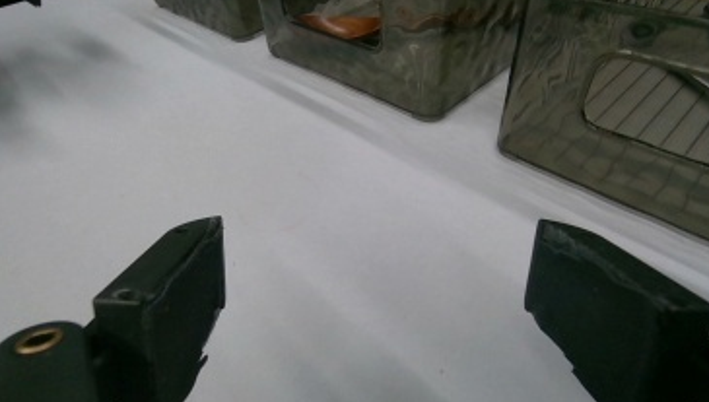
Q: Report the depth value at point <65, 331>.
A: Close to 5.9 cm.
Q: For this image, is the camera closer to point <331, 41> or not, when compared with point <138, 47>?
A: Yes.
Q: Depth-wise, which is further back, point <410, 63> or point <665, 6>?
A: Point <665, 6> sits farther back.
